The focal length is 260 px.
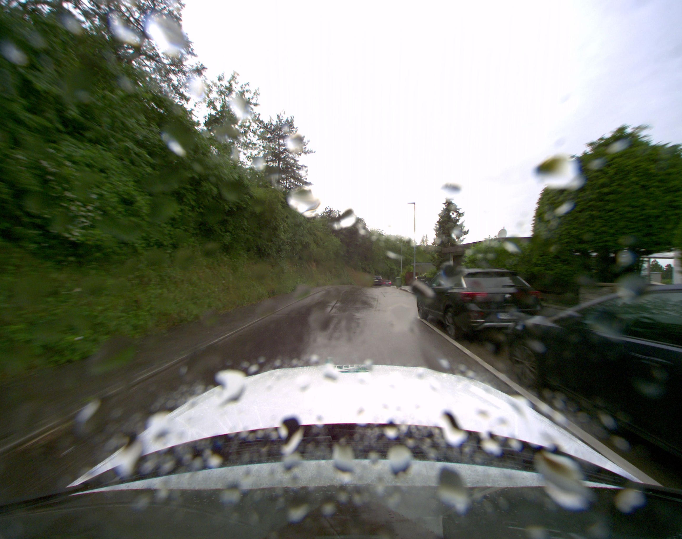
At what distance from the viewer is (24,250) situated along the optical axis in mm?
4301

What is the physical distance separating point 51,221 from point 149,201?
2723mm

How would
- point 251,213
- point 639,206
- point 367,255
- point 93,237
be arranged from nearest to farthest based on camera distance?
1. point 93,237
2. point 639,206
3. point 251,213
4. point 367,255

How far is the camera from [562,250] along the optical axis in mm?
6659

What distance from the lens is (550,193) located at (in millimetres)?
7041

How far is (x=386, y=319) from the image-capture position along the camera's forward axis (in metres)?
7.98

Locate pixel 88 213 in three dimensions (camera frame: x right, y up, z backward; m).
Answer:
(-5.06, 1.05, -5.01)

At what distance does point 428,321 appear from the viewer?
763 centimetres

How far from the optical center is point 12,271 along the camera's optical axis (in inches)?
164

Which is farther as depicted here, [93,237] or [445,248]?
[445,248]

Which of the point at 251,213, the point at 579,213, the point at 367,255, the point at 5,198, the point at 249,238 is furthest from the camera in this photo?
the point at 367,255

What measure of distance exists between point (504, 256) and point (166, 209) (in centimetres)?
1114

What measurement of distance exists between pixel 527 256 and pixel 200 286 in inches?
410

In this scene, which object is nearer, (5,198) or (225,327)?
(5,198)

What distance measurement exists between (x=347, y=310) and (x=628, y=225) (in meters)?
7.78

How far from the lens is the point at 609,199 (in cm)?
574

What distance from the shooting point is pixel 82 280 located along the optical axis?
192 inches

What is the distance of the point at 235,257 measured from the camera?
1120 cm

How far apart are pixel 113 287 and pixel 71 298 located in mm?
770

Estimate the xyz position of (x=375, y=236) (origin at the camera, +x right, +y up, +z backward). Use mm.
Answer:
(8872, 9128, -76380)

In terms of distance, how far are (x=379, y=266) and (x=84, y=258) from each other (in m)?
75.8

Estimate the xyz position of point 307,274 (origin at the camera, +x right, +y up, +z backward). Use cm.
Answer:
(-375, -65, -2503)

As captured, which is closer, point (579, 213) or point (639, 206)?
point (639, 206)
